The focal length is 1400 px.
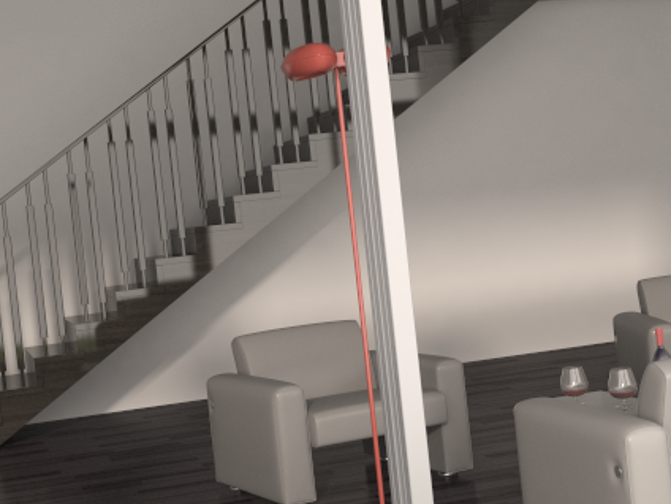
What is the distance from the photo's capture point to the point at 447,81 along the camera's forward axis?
10600 millimetres

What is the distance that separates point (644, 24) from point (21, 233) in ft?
16.7

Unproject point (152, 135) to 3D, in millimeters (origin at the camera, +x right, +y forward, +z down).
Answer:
(-1174, 8995, -747)

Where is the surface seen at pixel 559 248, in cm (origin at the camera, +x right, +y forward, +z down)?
(173, 1085, -3)

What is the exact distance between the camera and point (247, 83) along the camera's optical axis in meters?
9.17

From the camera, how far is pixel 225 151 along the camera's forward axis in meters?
10.1

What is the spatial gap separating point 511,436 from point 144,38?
432 centimetres

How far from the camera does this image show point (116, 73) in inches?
390

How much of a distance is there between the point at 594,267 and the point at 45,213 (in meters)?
4.22

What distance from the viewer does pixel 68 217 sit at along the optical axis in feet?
32.2

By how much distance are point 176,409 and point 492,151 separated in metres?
3.13

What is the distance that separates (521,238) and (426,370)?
458 cm

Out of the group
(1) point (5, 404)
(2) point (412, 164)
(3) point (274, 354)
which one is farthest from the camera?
(2) point (412, 164)

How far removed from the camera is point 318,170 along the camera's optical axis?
930 cm

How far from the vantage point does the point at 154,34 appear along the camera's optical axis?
393 inches

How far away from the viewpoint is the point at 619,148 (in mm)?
10997

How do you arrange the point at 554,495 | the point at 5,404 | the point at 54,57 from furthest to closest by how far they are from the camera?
the point at 54,57 > the point at 5,404 > the point at 554,495

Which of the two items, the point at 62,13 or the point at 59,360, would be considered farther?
the point at 62,13

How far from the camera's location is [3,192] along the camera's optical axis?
970cm

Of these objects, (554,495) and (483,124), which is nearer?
(554,495)

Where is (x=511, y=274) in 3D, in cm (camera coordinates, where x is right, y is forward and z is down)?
(135, 1074, 18)

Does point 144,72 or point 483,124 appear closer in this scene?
point 144,72

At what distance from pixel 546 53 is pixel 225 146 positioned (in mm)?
2642
